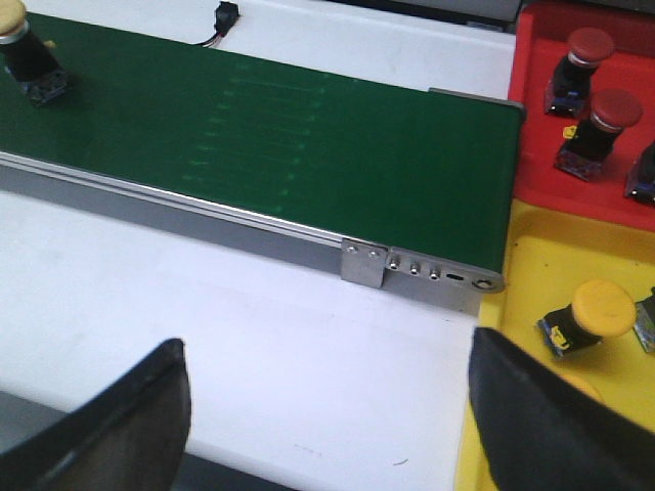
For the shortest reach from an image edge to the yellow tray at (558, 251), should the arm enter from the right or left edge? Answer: Right.
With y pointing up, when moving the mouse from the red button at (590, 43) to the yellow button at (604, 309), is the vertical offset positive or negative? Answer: Negative.
